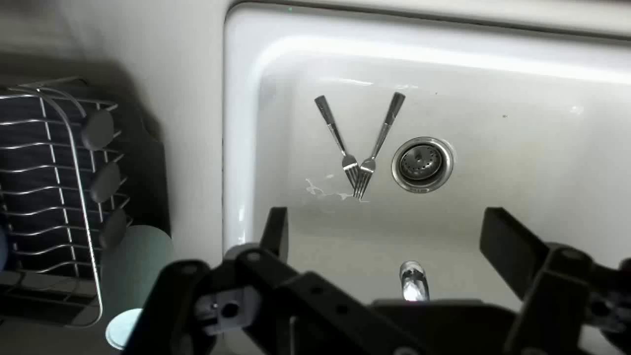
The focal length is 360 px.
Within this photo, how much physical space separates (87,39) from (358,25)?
34.6 centimetres

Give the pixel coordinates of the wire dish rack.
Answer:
(58, 189)

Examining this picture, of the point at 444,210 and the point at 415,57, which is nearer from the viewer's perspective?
the point at 415,57

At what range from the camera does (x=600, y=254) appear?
0.55 m

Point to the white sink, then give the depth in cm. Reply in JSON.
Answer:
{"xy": [508, 172], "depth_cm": 54.6}

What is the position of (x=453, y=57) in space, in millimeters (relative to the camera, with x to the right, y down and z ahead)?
(162, -146, 435)

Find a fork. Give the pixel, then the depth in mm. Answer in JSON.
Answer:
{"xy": [337, 137], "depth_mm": 578}

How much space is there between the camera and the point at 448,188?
0.57 meters

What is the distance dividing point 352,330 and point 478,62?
0.44 m

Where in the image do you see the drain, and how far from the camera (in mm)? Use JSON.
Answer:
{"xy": [423, 163], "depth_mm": 566}

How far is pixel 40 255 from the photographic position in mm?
546

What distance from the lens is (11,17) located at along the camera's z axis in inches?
18.34

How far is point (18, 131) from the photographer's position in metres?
0.48

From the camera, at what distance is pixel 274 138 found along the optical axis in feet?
1.81

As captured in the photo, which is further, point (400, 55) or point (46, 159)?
point (46, 159)

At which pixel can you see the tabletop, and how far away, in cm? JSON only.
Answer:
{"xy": [194, 123], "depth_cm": 49.3}

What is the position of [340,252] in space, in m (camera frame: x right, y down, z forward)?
(0.043, 0.140, 0.684)

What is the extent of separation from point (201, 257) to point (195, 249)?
0.055ft

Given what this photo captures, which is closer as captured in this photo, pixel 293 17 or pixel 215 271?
pixel 215 271

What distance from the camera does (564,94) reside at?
1.582 ft

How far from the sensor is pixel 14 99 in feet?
1.50

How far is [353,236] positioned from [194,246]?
0.906 ft
